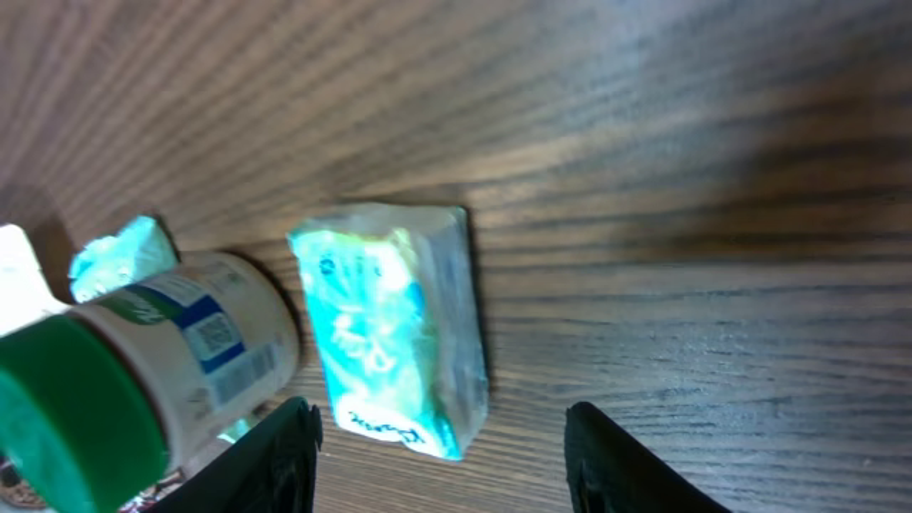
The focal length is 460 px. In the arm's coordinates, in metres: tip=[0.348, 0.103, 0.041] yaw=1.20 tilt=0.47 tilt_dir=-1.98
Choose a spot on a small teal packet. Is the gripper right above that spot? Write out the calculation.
Small teal packet: at (392, 335)
Spot straight below the gripper: (530, 312)
Error right in the picture: about -0.028 m
Error up in the picture: about 0.001 m
Picture right, in the arm's axes = (cos(yaw), sin(yaw)) = (cos(1.20), sin(1.20)) = (0.362, 0.932)
Picture up, in the arm's axes = (-sin(yaw), cos(yaw)) = (-0.932, 0.362)
Move = error right * picture right + error up * picture up = -0.028 * (0.362, 0.932) + 0.001 * (-0.932, 0.362) = (-0.011, -0.026) m
Target = tip + move = (0.348, 0.103) + (-0.011, -0.026) = (0.337, 0.077) m
Length of the move = sqrt((-0.011)^2 + (-0.026)^2) = 0.028 m
Lined up (within 0.02 m)? 0.028 >= 0.02, so no
